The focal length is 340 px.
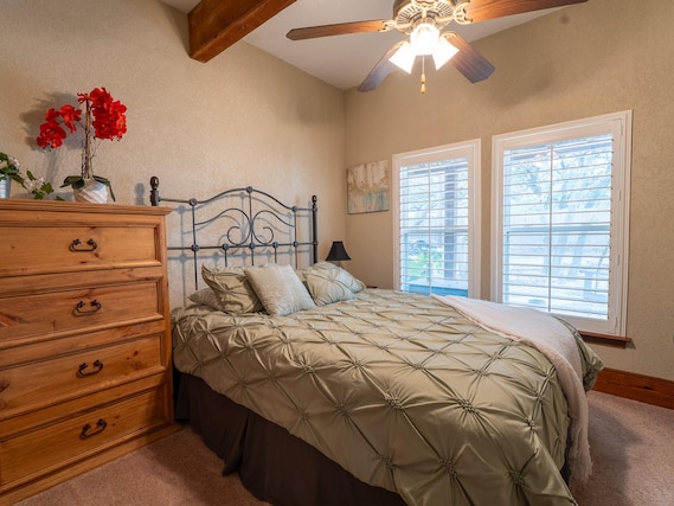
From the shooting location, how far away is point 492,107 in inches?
117

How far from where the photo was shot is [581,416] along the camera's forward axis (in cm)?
141

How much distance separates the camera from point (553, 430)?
1187 millimetres

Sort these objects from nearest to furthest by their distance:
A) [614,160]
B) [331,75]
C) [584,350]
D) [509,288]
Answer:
[584,350] < [614,160] < [509,288] < [331,75]

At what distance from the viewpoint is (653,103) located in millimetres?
2368

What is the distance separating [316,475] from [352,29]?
217cm

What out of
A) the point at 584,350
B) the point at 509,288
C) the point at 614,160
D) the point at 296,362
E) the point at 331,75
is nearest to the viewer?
the point at 296,362

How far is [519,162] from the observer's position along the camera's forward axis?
9.40 ft

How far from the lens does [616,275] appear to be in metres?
2.52

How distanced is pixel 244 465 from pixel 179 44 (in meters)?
2.83

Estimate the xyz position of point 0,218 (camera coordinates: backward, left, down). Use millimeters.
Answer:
(-1367, 1428, -145)

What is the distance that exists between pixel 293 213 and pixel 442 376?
2.49 meters

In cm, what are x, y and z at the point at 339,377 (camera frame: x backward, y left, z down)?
(-129, -1, 48)

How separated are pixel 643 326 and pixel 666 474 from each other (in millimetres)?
1083

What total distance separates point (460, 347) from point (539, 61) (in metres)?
2.56

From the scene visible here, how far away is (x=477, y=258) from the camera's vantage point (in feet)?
10.2

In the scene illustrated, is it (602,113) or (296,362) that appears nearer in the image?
(296,362)

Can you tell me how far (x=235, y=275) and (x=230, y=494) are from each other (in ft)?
3.94

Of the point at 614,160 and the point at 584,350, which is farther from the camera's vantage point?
the point at 614,160

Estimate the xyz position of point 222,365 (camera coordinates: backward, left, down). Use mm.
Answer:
(-1752, 610, 594)

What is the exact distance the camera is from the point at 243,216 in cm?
295

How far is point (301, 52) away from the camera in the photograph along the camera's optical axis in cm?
310

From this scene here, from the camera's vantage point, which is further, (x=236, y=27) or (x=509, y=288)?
(x=509, y=288)
